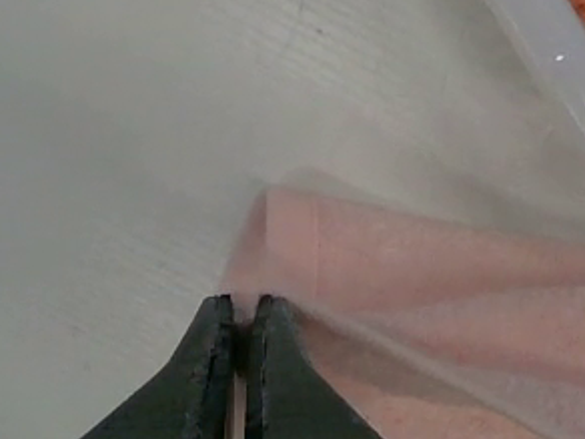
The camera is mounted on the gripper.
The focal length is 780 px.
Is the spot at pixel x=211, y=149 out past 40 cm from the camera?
Nope.

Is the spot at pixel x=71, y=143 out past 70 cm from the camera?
Nope.

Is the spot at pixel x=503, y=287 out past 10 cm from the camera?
Yep.

